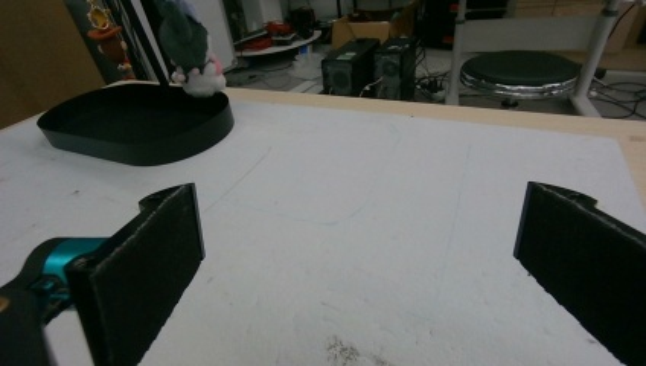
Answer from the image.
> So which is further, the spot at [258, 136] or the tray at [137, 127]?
The tray at [137, 127]
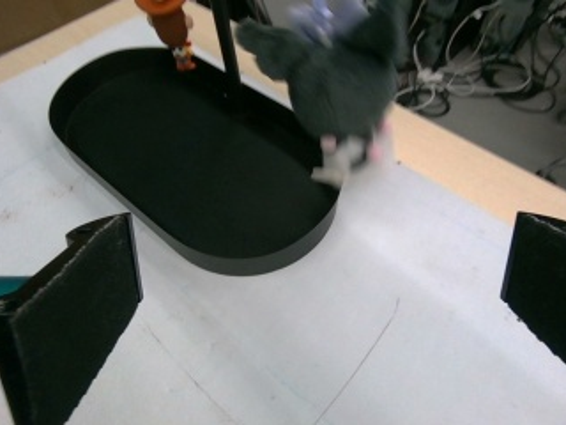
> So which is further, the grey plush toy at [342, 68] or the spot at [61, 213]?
The spot at [61, 213]
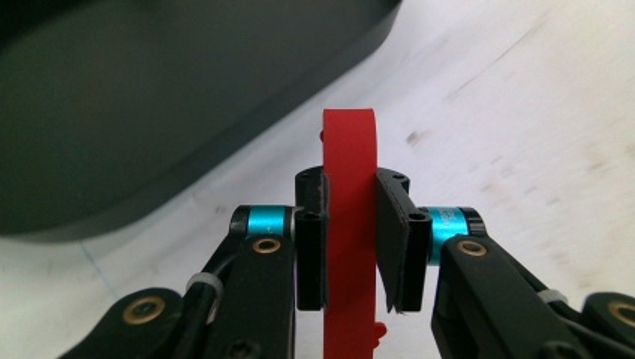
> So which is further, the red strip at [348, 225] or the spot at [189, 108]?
The spot at [189, 108]
